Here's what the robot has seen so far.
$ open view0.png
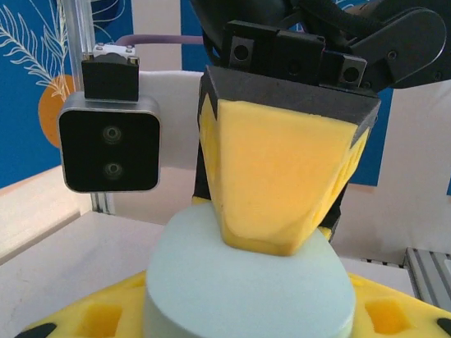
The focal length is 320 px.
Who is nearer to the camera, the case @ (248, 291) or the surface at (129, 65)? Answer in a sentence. The case @ (248, 291) is in front.
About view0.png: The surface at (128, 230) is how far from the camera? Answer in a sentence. Its depth is about 71.2 cm.
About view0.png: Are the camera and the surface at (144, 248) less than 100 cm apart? yes
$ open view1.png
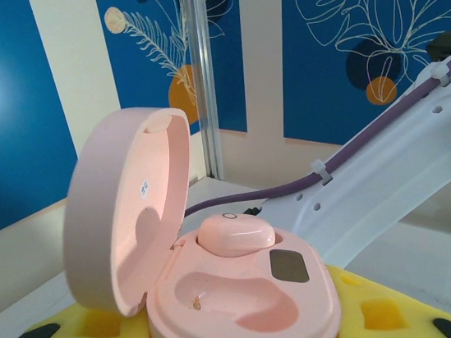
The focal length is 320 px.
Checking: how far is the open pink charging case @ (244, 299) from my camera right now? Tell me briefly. 6.9 cm from the camera.
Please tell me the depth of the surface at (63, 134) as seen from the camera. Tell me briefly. Around 62.0 cm.
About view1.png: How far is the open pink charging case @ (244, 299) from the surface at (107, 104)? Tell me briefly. Straight line: 68.3 cm.
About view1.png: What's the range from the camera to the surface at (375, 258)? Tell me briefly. Somewhere near 58.0 cm.
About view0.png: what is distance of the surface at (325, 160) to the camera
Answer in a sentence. The depth is 7.0 cm.
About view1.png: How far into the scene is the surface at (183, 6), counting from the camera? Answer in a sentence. Its depth is about 81.2 cm.
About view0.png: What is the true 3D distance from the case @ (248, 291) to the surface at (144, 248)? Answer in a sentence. I'd say 62.6 cm.
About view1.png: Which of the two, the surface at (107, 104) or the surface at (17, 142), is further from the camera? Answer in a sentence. The farther one is the surface at (107, 104).
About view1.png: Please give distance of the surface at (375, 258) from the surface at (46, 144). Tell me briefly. About 63.4 cm.
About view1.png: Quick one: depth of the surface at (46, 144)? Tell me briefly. Somewhere near 59.8 cm.
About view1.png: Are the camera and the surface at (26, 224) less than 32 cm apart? no
